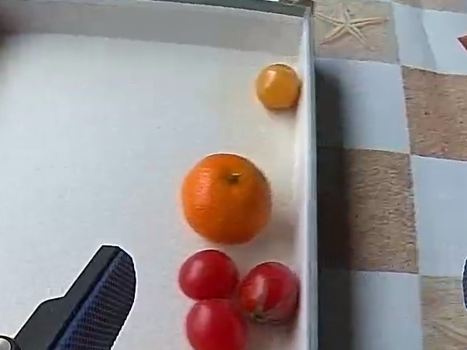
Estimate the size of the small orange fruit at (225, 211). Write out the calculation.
True size ~ 3.6 cm
Edge pixels: (225, 153), (225, 244)
Size in the image = 244 - 153 = 91 px
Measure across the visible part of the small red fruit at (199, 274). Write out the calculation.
True size ~ 2.2 cm
Edge pixels: (178, 274), (237, 274)
Size in the image = 237 - 178 = 59 px
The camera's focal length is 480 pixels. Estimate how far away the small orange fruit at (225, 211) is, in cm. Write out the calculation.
Depth = focal length * true size / size in the image = 480 * 3.6 / 91 = 19.0 cm
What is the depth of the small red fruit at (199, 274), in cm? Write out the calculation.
Depth = focal length * true size / size in the image = 480 * 2.2 / 59 = 17.9 cm
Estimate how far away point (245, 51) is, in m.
0.275
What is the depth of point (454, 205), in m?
0.224
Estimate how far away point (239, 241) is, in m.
0.186
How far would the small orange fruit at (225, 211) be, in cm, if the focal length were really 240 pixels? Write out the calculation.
Depth = focal length * true size / size in the image = 240 * 3.6 / 91 = 9.5 cm
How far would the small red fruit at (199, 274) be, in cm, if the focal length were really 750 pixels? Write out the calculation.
Depth = focal length * true size / size in the image = 750 * 2.2 / 59 = 28.0 cm
